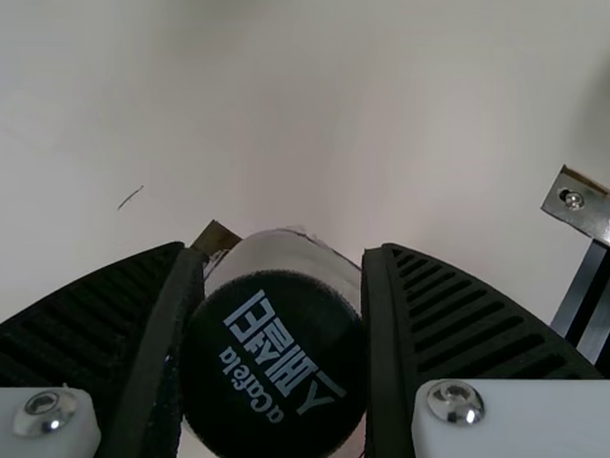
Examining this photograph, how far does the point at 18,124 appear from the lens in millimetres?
359

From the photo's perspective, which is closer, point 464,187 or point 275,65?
point 464,187

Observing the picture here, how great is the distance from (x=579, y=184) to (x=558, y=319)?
96 millimetres

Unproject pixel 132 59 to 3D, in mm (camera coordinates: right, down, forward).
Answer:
(-130, -128, 372)

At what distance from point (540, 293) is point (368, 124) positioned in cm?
16.2

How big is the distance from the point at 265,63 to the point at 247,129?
0.185 feet

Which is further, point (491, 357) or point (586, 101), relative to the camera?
point (586, 101)

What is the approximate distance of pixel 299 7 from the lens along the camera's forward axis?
0.38 metres

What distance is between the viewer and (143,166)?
349 mm

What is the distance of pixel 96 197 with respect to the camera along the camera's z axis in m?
0.34

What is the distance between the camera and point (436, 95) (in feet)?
1.18

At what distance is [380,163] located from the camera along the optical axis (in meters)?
0.35

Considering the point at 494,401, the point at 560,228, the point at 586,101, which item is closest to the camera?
the point at 494,401

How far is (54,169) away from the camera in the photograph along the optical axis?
1.146ft

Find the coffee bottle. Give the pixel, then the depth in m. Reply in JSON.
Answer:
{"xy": [274, 372], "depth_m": 0.099}

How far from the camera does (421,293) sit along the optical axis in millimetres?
104

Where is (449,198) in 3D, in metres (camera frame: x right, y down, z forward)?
(0.099, -0.021, 0.339)

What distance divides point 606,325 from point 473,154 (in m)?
0.14
